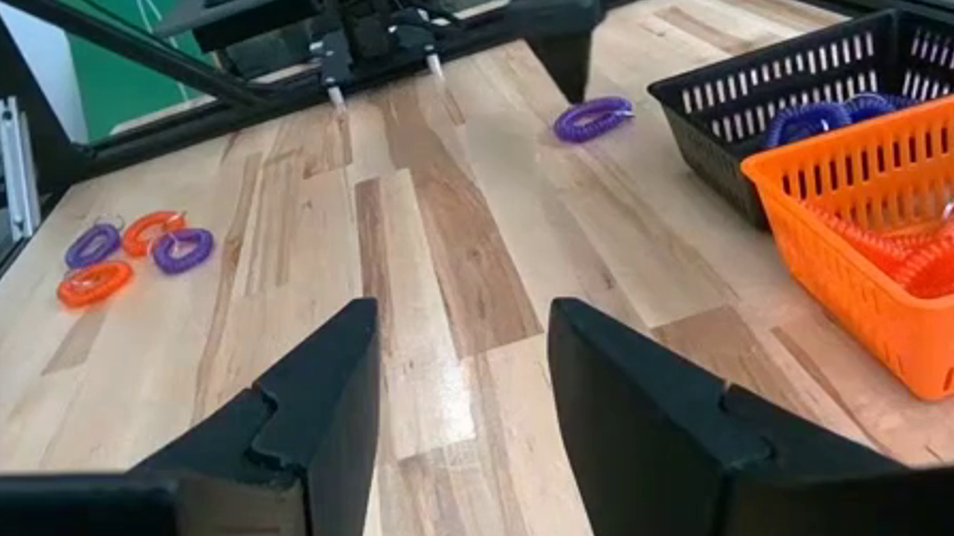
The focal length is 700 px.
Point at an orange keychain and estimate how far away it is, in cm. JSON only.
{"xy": [163, 223], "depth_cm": 56.4}
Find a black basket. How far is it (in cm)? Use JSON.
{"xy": [901, 54], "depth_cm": 39.4}
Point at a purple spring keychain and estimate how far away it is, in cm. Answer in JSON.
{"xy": [594, 118], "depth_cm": 50.2}
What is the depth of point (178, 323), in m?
0.439
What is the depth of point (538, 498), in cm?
25.6
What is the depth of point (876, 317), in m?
0.242
